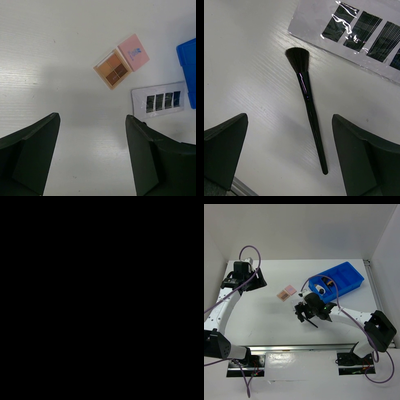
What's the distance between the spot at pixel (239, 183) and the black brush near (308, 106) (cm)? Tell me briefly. Around 16.9 cm.
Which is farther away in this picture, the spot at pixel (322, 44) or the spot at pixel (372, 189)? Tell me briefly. Looks like the spot at pixel (322, 44).
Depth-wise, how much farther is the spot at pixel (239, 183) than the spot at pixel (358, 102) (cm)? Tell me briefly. Around 4.3 cm, I think.
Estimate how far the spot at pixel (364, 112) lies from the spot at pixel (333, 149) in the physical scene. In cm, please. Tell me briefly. That's roughly 6.4 cm.
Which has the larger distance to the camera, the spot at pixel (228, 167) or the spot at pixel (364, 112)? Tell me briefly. The spot at pixel (364, 112) is further.
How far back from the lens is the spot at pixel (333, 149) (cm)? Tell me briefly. About 22.0 cm from the camera.
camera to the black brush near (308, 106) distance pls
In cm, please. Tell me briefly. Somewhere near 21.0 cm.
